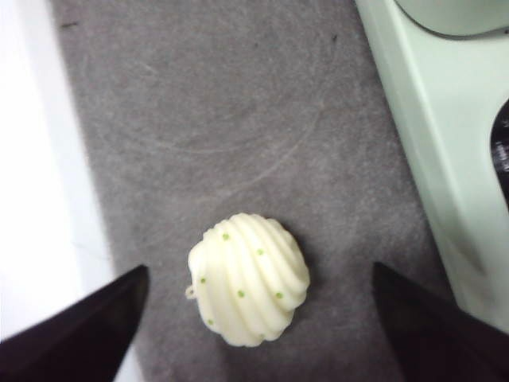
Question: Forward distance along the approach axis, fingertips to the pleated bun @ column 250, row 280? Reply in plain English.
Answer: In the pointing direction, the distance still to close between the jaws and the pleated bun @ column 250, row 280 is 0.024 meters.

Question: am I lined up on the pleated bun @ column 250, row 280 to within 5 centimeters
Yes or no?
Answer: Yes.

